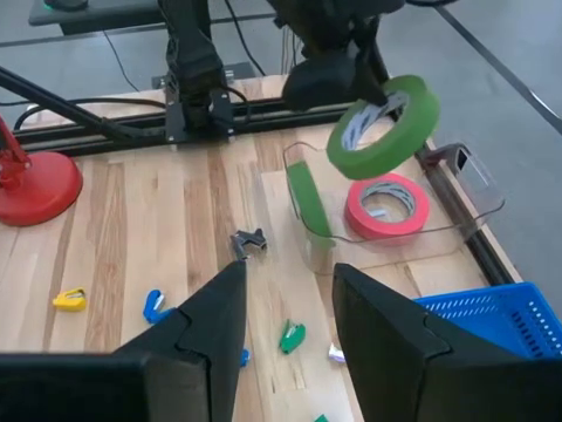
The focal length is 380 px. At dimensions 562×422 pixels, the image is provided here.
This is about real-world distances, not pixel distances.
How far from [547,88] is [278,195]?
2.395 meters

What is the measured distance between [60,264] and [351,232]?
1.417ft

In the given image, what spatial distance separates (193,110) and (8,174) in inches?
12.33

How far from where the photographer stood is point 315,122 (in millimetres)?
731

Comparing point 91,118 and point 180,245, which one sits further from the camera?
point 91,118

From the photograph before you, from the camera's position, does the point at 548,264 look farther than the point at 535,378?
Yes

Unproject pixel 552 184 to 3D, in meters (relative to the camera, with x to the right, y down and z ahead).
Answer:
(1.232, -0.120, 1.813)

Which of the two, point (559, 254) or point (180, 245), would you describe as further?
point (559, 254)

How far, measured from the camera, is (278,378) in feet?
1.457

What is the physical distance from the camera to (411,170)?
0.657 metres

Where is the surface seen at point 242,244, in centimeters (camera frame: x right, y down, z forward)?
(-5.5, 4.7, 53.8)

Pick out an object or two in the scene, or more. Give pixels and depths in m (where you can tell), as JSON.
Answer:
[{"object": "red-pink tape roll", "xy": [386, 202], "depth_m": 0.611}, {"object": "clear box", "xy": [471, 186]}]

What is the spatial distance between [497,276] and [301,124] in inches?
16.07

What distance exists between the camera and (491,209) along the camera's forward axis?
0.492m

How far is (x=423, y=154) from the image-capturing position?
0.664 metres

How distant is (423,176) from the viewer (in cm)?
64.9

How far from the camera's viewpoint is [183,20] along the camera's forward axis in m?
0.543

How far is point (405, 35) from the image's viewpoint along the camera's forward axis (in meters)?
2.722
